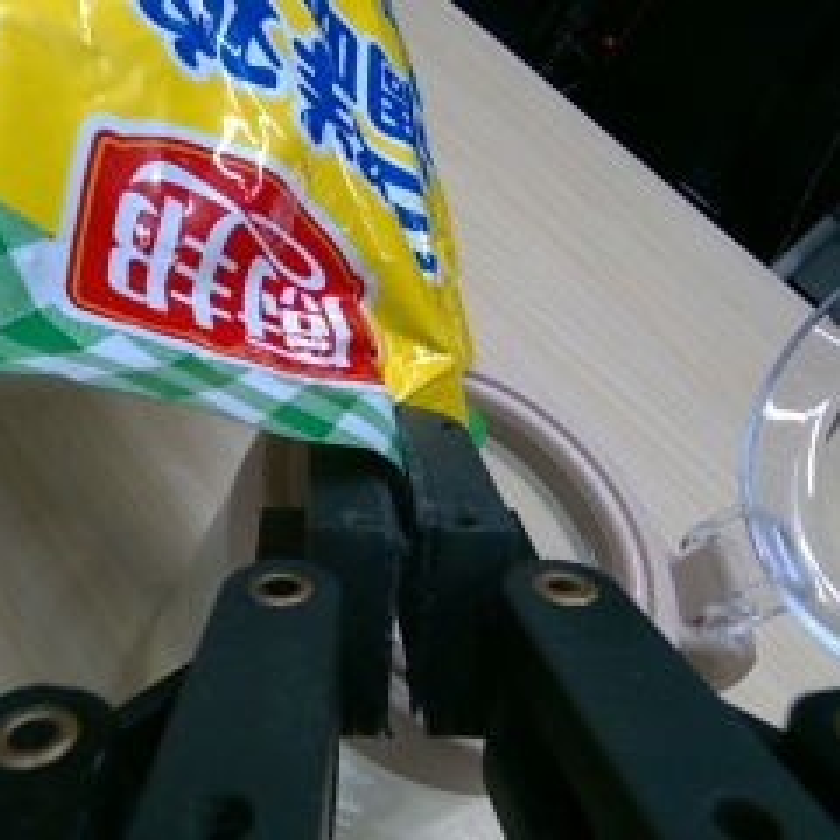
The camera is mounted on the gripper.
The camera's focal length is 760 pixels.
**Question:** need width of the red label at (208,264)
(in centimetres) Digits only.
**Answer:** 2.1

